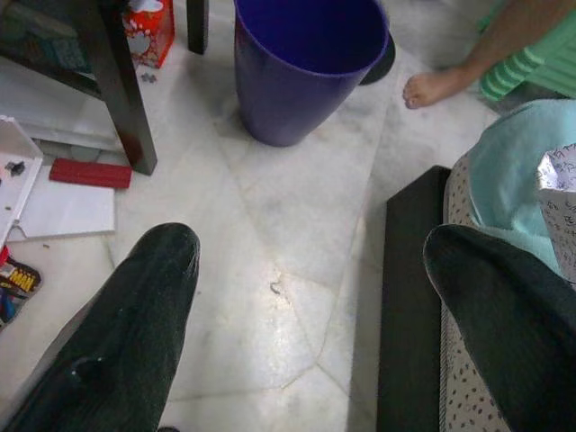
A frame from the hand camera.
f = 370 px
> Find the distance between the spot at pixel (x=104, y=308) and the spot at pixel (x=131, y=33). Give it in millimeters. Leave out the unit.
864
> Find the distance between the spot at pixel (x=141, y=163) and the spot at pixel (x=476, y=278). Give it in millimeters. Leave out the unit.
728
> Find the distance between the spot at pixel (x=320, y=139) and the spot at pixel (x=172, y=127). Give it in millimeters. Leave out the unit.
348
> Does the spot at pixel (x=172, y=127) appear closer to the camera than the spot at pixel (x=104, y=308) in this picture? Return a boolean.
False
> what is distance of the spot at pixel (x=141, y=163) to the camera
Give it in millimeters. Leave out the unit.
716
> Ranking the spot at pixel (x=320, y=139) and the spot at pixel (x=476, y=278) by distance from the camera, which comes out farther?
spot at pixel (x=320, y=139)
